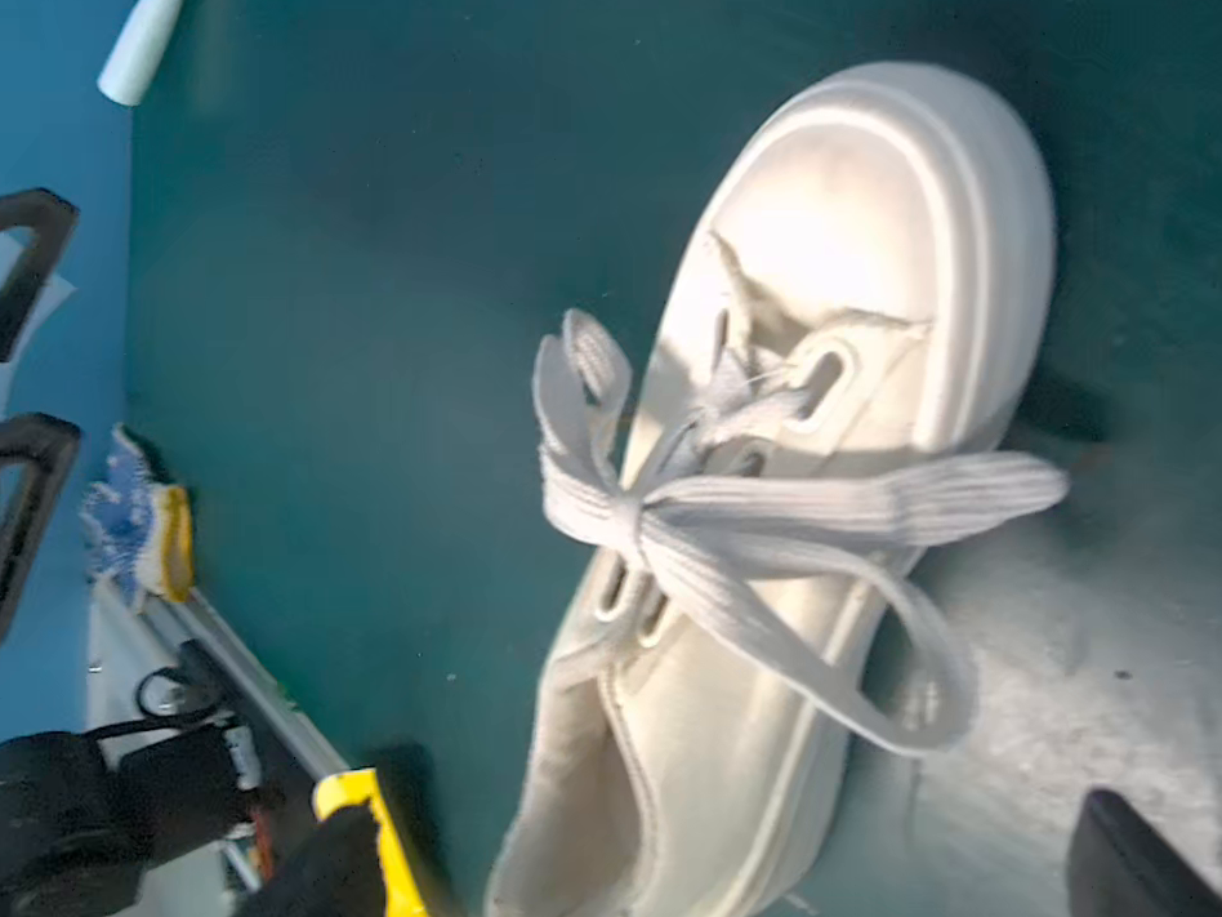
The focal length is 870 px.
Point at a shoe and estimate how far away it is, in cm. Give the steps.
Position in the image: (842, 360)
Edges: (757, 912), (832, 78)
Apparent size = √((832 - 757)² + (912 - 78)²) = 837 px
True size ≈ 21.4 cm
Depth = focal length · true size / apparent size = 870 · 21.4 / 837 = 22.2 cm
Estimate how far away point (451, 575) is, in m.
0.39
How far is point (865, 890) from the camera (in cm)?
26.5
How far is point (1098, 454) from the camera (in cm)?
21.6
